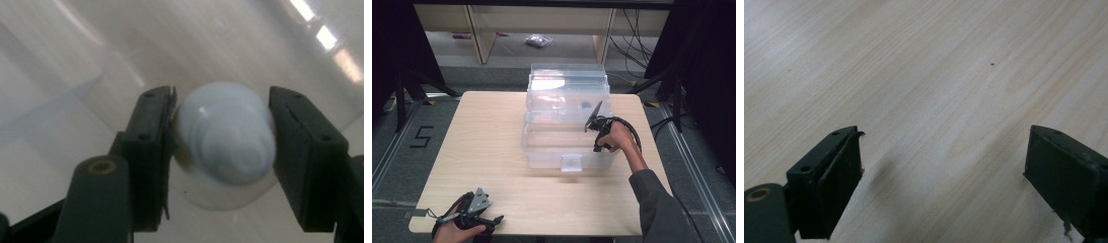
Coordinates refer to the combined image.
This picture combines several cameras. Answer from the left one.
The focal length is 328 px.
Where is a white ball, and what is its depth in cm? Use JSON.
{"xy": [224, 135], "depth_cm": 7.7}
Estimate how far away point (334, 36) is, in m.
0.14
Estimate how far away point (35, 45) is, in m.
0.15
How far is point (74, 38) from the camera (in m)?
0.15
